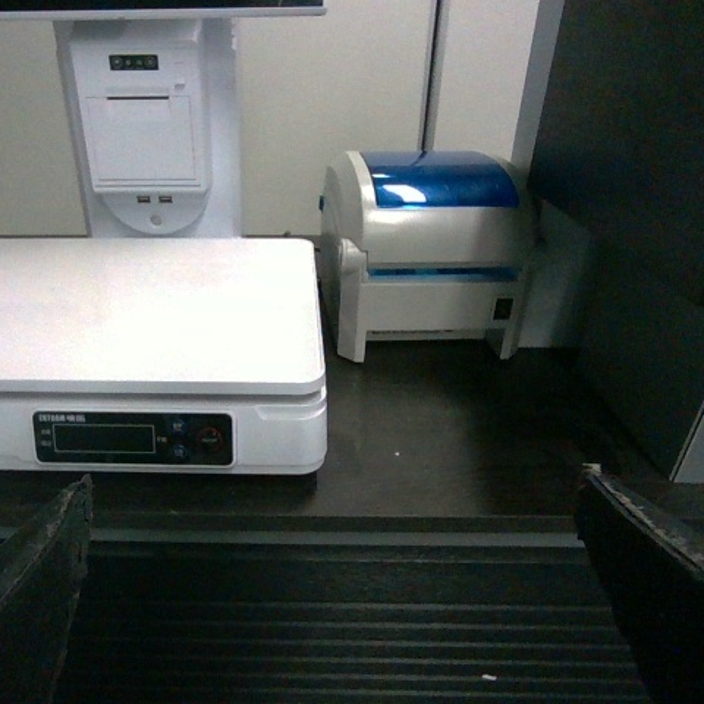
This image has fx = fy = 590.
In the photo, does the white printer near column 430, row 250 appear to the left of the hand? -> no
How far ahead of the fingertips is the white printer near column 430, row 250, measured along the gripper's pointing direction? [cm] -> 41.8 cm
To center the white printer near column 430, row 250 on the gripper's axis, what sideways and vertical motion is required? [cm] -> right: 12.2 cm and down: 9.9 cm
